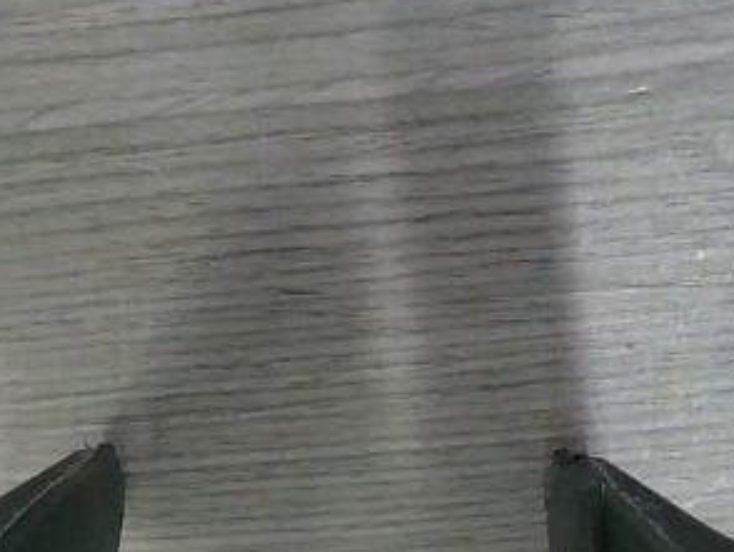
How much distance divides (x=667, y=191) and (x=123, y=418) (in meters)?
0.088

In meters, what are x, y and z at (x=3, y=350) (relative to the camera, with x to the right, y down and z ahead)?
(-0.055, 0.011, 0.147)

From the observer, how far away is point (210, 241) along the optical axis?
0.472 ft

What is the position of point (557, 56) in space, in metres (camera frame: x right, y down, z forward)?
(0.026, -0.030, 0.139)

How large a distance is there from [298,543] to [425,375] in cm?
3.4

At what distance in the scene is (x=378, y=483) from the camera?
15.0 centimetres

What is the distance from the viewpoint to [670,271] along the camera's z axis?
14.4 centimetres

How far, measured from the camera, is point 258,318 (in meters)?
0.146

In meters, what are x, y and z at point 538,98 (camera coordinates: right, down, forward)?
(0.024, -0.025, 0.140)

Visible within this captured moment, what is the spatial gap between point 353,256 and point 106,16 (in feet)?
0.157

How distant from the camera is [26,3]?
0.454 feet

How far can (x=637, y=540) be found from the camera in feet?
0.360

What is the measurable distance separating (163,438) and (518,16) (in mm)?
81

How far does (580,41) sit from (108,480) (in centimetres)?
9.2

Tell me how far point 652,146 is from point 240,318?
0.211 ft

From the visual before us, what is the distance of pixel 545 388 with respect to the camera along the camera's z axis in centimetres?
14.7

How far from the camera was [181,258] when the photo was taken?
0.474ft

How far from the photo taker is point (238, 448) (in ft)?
0.491
